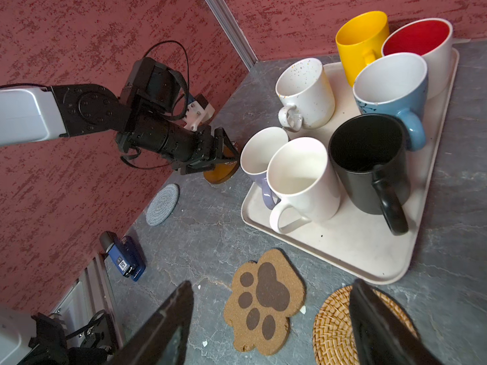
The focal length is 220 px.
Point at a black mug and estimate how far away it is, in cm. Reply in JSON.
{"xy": [368, 141], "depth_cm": 30.0}
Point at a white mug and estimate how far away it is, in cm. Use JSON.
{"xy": [295, 79], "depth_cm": 43.5}
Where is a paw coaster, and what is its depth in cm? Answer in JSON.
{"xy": [266, 299], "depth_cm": 30.8}
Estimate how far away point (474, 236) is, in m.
0.237
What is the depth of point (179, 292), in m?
0.084
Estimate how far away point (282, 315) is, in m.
0.288
